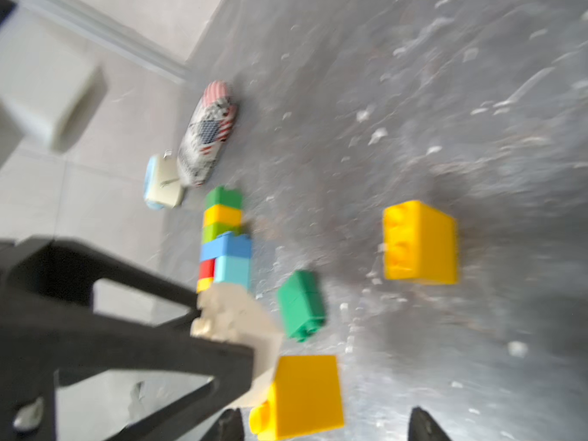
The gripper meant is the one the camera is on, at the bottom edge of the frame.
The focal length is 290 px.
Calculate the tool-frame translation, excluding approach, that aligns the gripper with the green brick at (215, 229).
0.129 m to the left, 0.032 m down
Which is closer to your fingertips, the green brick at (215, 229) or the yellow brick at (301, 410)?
the yellow brick
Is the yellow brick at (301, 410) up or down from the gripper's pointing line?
down
